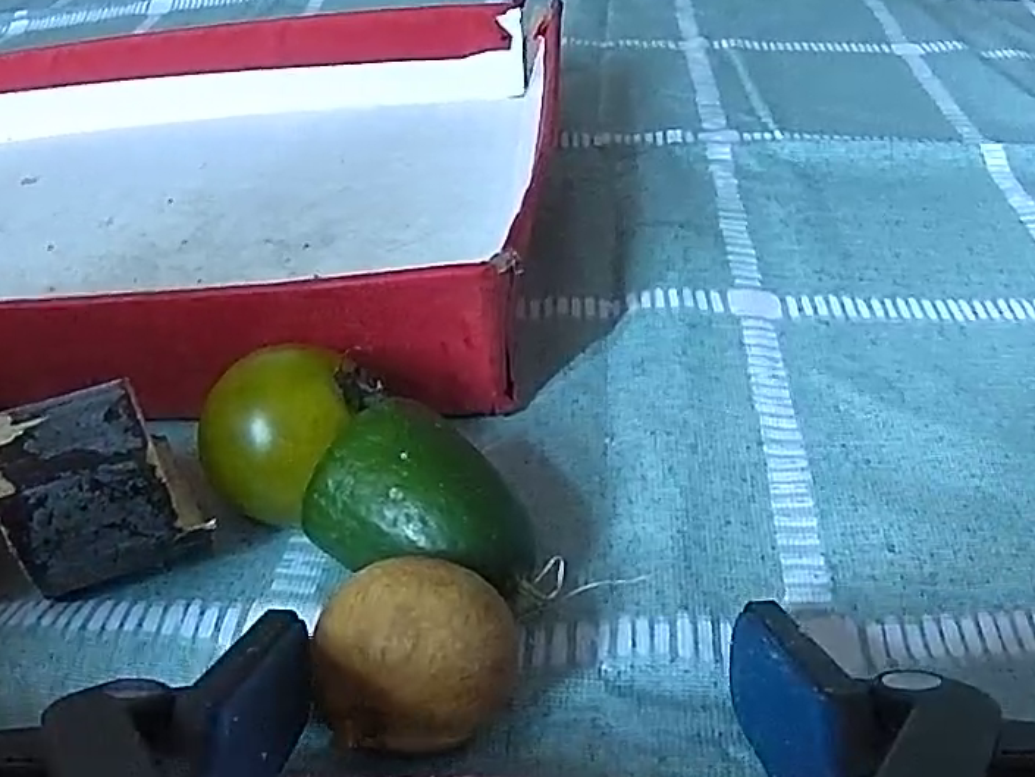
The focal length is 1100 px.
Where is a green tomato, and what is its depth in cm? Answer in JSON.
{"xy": [276, 429], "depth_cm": 18.5}
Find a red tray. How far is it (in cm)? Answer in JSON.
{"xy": [18, 341], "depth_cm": 21.4}
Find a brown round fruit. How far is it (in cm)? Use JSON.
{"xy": [416, 652], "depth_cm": 14.6}
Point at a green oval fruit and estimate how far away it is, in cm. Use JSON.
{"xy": [416, 497], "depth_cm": 17.2}
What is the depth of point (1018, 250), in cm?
27.9
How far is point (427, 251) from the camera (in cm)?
28.7
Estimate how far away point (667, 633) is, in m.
0.175
